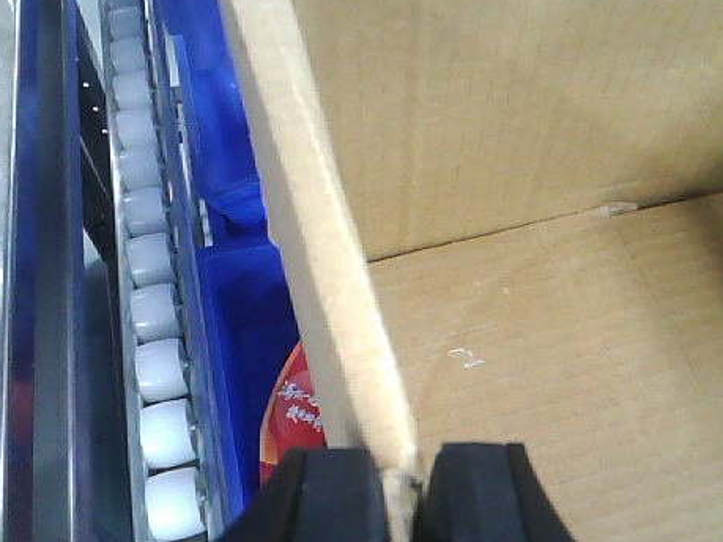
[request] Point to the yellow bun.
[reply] I can't answer that: there isn't a yellow bun in the photo.
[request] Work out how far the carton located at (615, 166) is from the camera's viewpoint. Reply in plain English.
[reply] In this image, the depth of the carton located at (615, 166) is roughly 33.8 cm.
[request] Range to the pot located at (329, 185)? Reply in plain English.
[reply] The camera can't see the pot from here.
